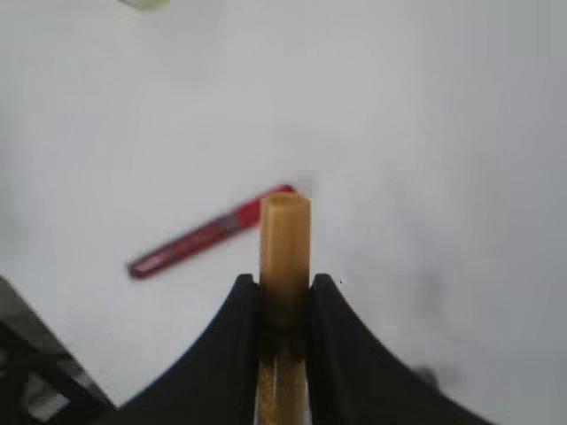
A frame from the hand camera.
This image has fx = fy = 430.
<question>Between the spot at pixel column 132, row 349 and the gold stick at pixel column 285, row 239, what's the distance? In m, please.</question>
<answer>0.25 m</answer>
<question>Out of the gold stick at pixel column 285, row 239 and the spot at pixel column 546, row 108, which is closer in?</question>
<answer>the gold stick at pixel column 285, row 239</answer>
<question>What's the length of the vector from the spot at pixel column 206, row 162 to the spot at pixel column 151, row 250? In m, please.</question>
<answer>0.07 m</answer>
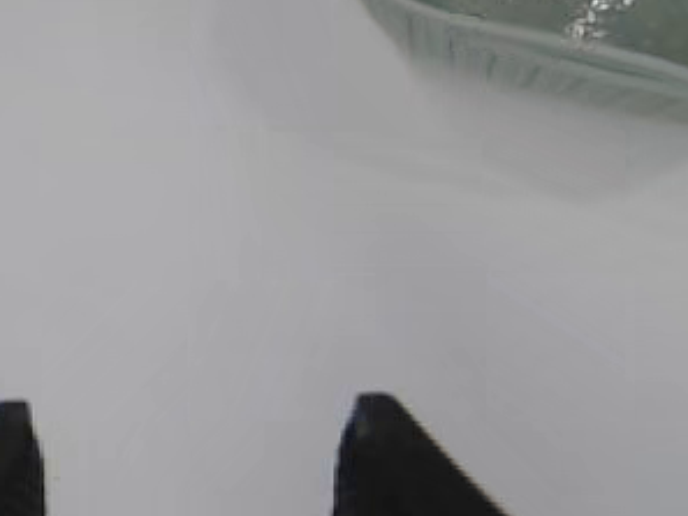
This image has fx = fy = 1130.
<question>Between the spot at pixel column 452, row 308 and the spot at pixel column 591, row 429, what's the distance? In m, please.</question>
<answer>0.05 m</answer>
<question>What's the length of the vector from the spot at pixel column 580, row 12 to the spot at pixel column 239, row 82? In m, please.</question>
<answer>0.10 m</answer>
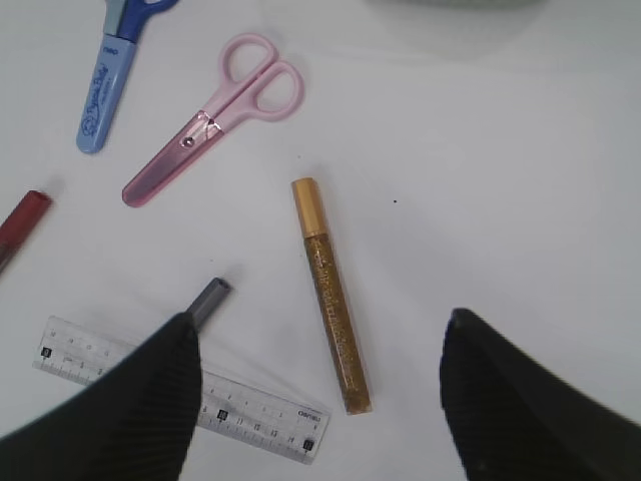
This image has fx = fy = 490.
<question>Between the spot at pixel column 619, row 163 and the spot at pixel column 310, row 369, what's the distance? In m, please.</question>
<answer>0.20 m</answer>
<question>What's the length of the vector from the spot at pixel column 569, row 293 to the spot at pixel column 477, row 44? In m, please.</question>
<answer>0.14 m</answer>
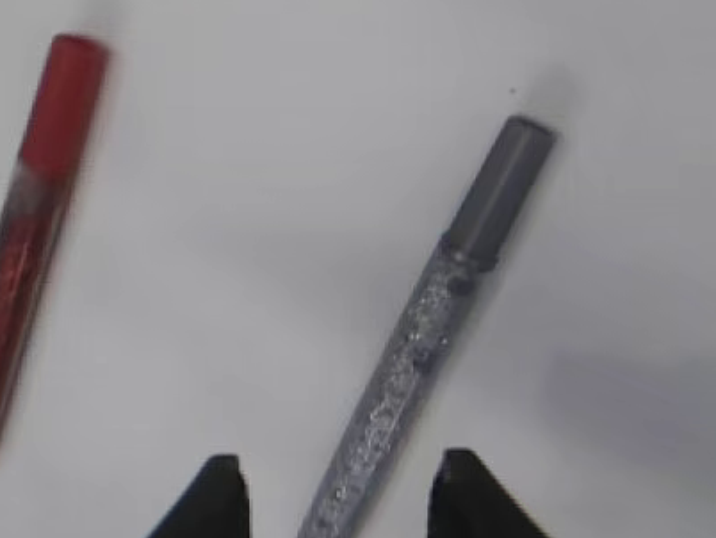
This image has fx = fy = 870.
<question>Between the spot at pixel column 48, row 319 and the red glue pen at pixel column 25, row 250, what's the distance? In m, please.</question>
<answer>0.03 m</answer>
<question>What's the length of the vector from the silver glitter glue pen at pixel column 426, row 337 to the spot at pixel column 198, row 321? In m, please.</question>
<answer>0.07 m</answer>
